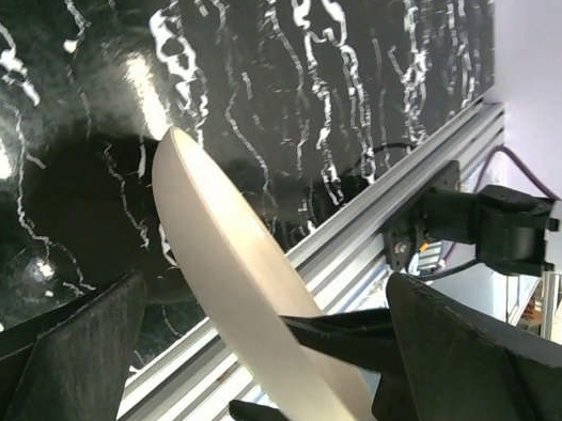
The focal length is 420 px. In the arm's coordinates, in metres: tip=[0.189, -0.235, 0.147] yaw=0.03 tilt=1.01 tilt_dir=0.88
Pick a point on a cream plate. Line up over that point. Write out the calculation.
Cream plate: pixel (243, 279)
Where the gripper would land: (100, 225)
Gap right in the picture ≈ -0.006 m, ignoring height (the point only appears right of the landing spot because of the viewpoint)
Gap up in the picture ≈ -0.001 m
Picture right, in the arm's axes = (cos(yaw), sin(yaw)) = (cos(0.03), sin(0.03)) = (1.000, 0.030)
Picture up, in the arm's axes = (-sin(yaw), cos(yaw)) = (-0.030, 1.000)
Move = gap right · picture right + gap up · picture up = -0.006 · (1.000, 0.030) + (-0.001) · (-0.030, 1.000) = (-0.006, -0.001) m
Target = tip + move = (0.189, -0.235) + (-0.006, -0.001) = (0.183, -0.236) m
Distance to move = √((-0.006)² + (-0.001)²) = 0.006 m
Already lined up (within 0.02 m)? 0.006 < 0.02, so yes
